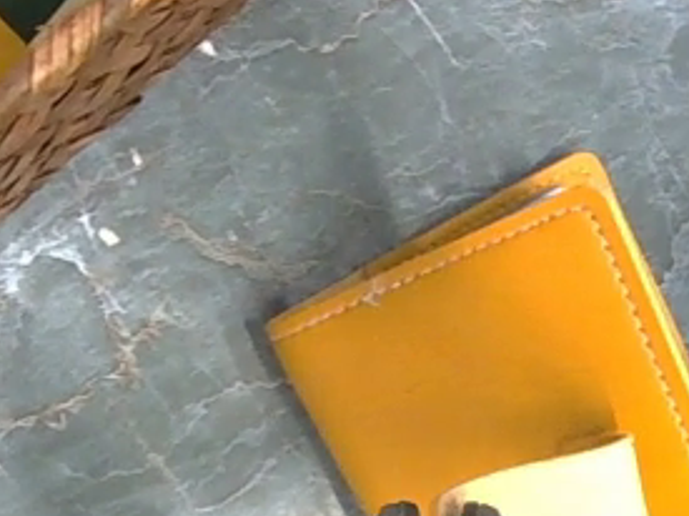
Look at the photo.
Of point column 154, row 314 and point column 557, row 351, the shallower in depth is point column 557, row 351.
In this image, the depth of point column 126, row 81 is roughly 181 millimeters.
Out of point column 294, row 224 and point column 655, row 504, closest to the camera is point column 655, row 504.
